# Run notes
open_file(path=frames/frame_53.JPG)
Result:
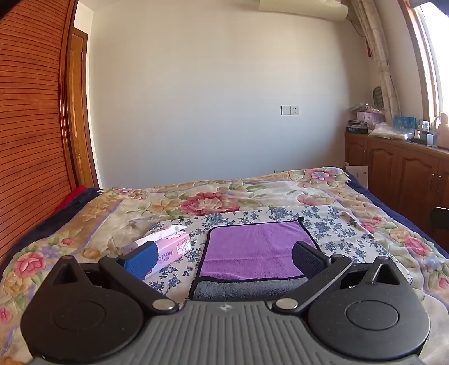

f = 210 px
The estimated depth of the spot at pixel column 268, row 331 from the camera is 0.051 m.
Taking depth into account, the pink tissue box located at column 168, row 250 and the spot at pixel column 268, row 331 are 0.459 m apart.
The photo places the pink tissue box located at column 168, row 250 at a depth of 0.474 m.
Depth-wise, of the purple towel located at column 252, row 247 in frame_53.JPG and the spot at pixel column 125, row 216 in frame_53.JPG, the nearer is the purple towel located at column 252, row 247 in frame_53.JPG.
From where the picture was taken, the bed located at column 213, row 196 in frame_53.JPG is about 1.001 m away.
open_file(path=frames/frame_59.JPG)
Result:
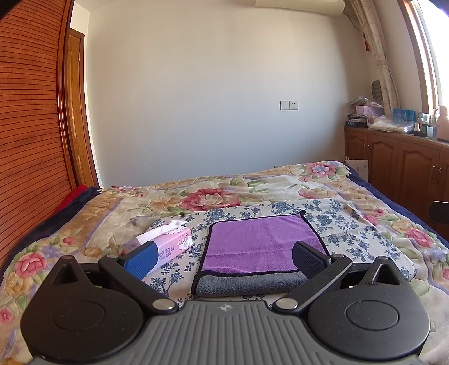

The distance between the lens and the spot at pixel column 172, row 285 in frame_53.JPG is 0.407 m.
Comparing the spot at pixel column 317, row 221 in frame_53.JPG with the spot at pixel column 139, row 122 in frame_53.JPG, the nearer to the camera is the spot at pixel column 317, row 221 in frame_53.JPG.
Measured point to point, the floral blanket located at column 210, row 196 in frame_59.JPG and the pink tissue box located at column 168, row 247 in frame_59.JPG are 0.506 m apart.
